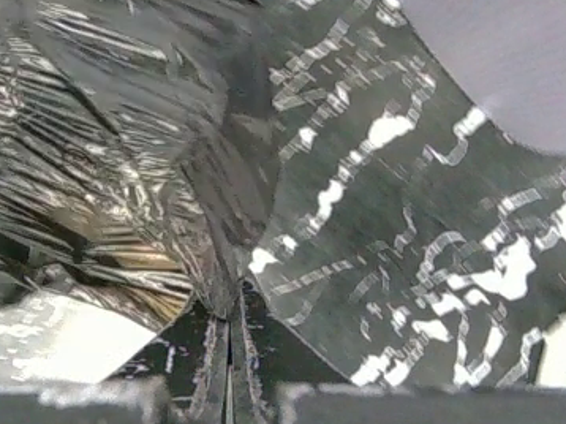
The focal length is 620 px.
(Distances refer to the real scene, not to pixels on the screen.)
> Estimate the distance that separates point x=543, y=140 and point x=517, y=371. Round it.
Approximately 16 cm.
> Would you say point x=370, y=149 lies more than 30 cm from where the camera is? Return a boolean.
true
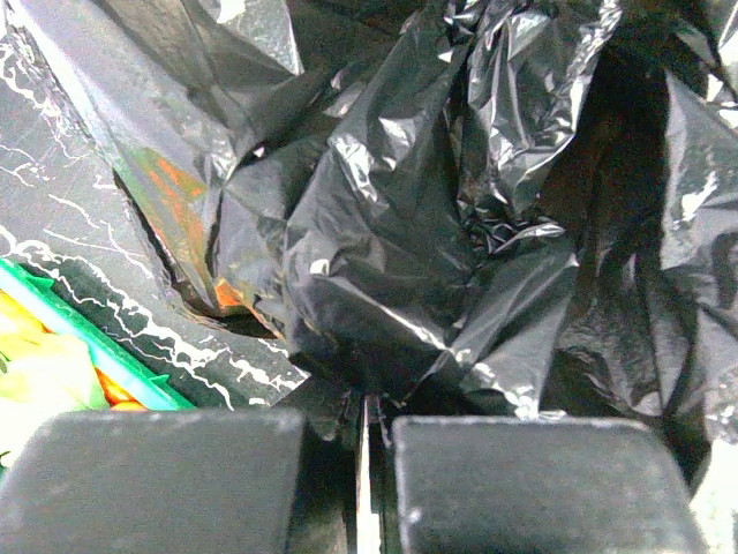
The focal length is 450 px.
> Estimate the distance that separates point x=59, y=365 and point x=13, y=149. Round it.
Approximately 22 cm.
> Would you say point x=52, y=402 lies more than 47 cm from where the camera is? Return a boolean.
false
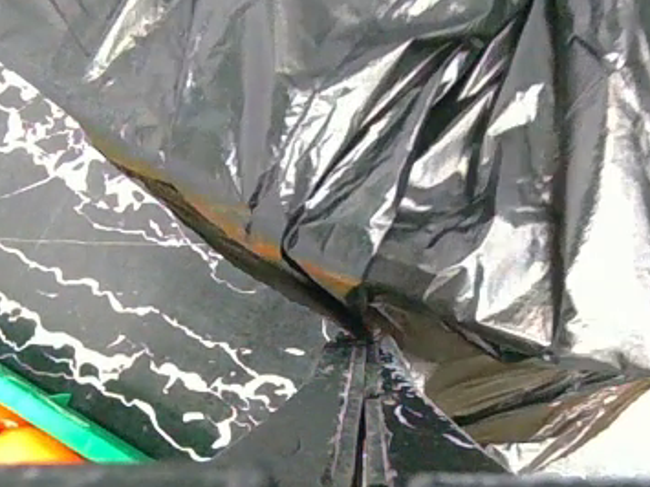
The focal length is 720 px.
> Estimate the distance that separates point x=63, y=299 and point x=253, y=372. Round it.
Approximately 12 cm.
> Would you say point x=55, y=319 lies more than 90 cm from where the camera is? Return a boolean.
false
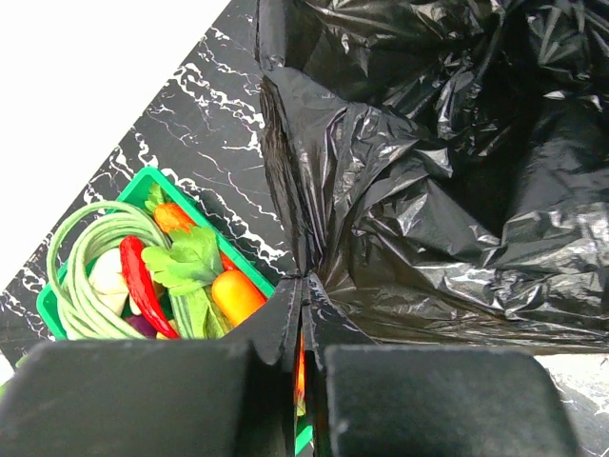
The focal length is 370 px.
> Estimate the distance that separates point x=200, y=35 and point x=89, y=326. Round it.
Approximately 44 cm.
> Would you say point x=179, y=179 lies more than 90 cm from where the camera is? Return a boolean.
false
